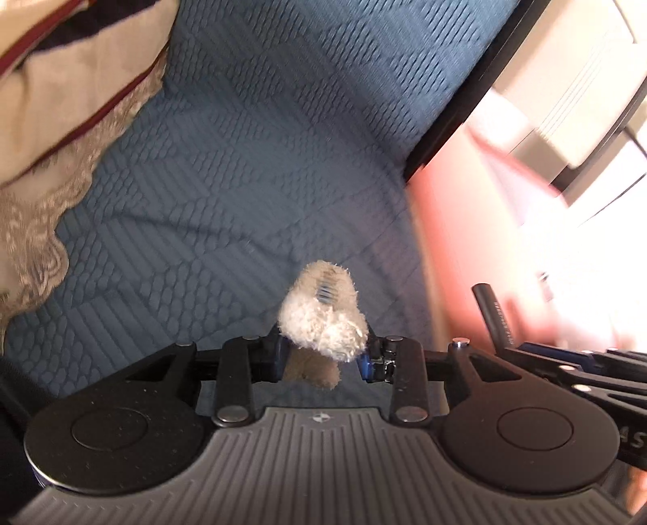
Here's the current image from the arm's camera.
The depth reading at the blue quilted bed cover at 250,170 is 11.1 in.
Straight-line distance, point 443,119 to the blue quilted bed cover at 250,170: 9.9 in.
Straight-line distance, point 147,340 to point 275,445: 5.8 in.
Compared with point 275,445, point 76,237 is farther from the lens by 4.5 in.
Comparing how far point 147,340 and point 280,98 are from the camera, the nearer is point 147,340.
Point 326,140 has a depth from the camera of 14.5 in.
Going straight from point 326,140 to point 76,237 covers 12.0 in.
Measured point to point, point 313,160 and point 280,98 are 3.9 in apart.
